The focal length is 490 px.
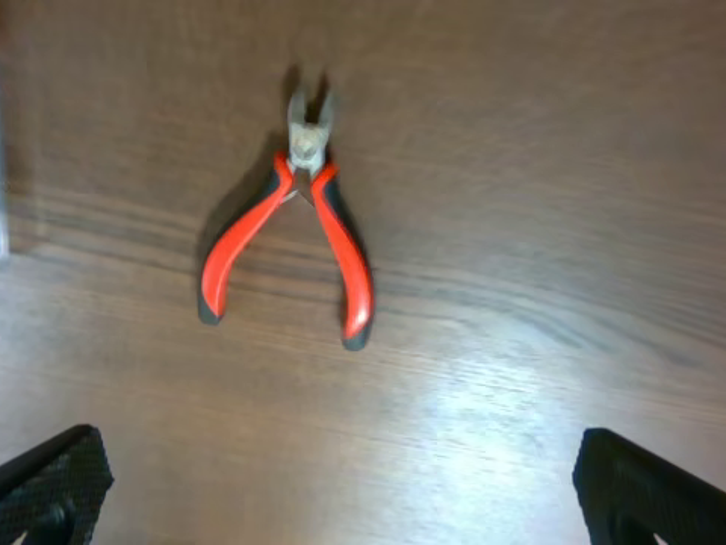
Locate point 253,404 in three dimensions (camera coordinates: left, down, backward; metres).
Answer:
(0.056, 0.067, -0.246)

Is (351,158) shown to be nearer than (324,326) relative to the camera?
Yes

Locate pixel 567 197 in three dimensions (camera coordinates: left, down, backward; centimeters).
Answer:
(-8.1, -3.0, -19.8)

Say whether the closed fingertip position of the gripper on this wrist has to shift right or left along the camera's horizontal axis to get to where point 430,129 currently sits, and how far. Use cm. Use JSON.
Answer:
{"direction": "right", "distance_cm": 3.1}

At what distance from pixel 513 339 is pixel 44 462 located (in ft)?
0.63

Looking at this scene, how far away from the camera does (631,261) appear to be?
0.21 meters

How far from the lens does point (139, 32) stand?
0.575 ft

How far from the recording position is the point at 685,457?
0.829ft

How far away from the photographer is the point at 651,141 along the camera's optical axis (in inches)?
7.42

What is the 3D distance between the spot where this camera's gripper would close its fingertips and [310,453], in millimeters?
176

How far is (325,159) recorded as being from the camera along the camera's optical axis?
193mm

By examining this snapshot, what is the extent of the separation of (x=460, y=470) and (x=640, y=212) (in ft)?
0.50

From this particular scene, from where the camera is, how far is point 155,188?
200 millimetres

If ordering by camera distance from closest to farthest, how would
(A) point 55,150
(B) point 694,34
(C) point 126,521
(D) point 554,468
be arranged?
(B) point 694,34 → (A) point 55,150 → (D) point 554,468 → (C) point 126,521

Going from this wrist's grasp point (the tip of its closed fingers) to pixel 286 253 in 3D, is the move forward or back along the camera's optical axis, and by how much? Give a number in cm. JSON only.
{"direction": "forward", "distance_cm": 11.6}

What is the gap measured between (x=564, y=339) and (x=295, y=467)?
0.498 feet

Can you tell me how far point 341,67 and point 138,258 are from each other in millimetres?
120

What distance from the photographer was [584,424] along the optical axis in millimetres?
246

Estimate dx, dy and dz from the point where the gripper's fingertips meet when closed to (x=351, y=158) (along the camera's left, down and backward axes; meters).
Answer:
(-0.001, -0.079, -0.098)

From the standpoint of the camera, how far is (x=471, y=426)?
0.812 feet

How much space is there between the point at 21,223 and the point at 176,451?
0.459ft

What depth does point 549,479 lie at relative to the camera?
10.28 inches

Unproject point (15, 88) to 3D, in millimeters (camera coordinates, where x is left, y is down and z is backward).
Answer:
(137, -72, -184)

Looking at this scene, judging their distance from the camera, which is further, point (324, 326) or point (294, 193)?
point (324, 326)

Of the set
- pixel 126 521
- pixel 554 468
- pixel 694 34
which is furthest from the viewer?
pixel 126 521

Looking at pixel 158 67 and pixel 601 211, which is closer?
pixel 158 67

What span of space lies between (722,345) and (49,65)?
30.5cm
